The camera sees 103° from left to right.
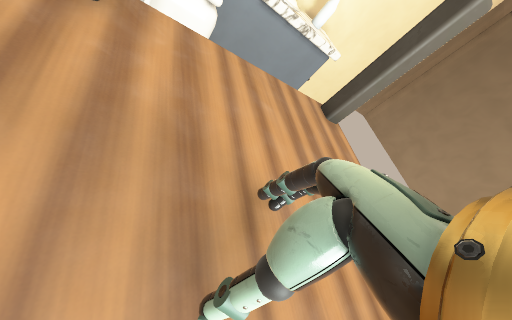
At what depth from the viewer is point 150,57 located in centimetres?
23.4

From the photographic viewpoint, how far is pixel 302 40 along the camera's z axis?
114.9 cm

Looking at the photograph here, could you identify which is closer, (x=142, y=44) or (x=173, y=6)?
(x=142, y=44)

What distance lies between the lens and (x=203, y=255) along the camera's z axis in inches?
6.11

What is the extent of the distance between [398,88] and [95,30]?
221.91 inches

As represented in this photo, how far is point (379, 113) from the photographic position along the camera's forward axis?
4.83 m

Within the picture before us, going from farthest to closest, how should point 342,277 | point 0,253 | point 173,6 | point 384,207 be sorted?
point 173,6, point 342,277, point 0,253, point 384,207

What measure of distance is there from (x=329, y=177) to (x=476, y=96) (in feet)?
17.48

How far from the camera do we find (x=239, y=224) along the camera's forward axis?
0.621ft

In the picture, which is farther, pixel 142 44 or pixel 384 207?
pixel 142 44

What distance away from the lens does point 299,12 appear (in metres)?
1.11

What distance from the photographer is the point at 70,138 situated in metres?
0.14

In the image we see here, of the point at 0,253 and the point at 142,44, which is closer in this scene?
the point at 0,253

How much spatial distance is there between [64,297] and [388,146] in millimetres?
5416

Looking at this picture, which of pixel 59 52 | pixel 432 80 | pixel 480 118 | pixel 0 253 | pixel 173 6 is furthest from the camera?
pixel 432 80

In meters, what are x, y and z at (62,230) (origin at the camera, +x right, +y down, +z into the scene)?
(-0.109, 0.040, 0.115)

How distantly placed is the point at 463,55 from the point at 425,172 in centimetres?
228.0

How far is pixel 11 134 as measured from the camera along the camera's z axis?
0.12 metres

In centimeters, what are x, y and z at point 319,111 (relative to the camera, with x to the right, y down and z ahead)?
(15.5, -11.9, 50.1)

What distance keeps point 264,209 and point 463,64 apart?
219.48 inches

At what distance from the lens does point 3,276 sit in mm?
95

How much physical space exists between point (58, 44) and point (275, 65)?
3.977 feet

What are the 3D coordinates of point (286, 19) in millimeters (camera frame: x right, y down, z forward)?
(151, -696, 1014)
